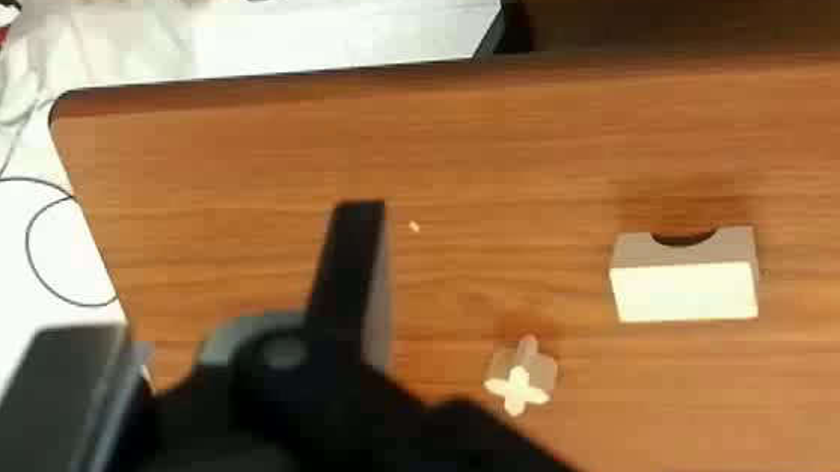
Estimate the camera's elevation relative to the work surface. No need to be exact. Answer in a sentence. The lens's height over the work surface is 43 centimeters.
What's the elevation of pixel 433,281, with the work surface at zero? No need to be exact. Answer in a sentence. Relative to the work surface, the height of pixel 433,281 is 0 centimeters.
